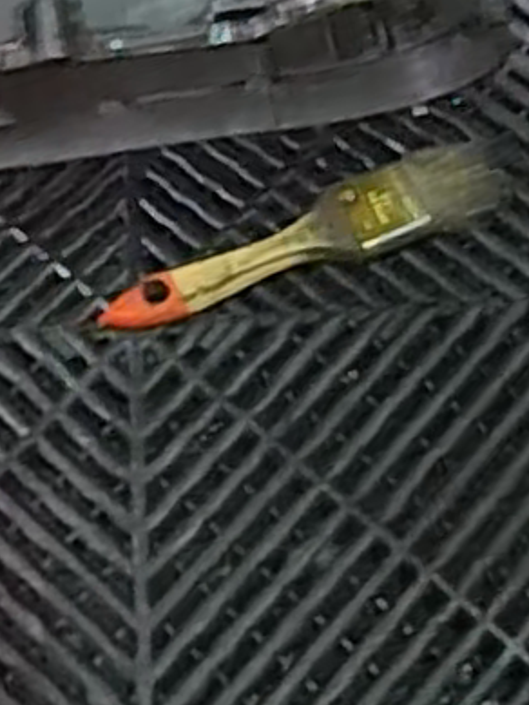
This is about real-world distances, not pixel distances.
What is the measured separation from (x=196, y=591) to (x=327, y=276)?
0.14 meters

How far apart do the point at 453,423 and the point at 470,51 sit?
0.517 ft

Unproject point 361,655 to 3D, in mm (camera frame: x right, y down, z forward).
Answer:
(37, 114, 502)

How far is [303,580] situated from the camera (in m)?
0.51

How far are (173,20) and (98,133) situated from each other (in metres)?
0.14

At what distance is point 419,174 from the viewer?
1.816 ft

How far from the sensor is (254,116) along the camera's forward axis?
575mm

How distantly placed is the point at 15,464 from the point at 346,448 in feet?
0.45

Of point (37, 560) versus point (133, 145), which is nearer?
point (37, 560)

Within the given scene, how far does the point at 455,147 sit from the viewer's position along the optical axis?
0.56 m

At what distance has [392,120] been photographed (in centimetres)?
57.2

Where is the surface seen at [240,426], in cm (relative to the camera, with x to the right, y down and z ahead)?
(-1.0, 3.0, 53.5)

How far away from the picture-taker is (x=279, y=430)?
1.749ft

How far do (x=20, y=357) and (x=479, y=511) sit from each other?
0.655 feet

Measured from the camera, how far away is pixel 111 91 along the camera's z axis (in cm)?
57.0

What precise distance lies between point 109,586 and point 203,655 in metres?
0.05

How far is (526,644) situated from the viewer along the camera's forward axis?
1.639ft

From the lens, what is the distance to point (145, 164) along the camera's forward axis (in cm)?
57.7

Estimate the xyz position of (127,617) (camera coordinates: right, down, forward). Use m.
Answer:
(-0.053, 0.102, 0.510)
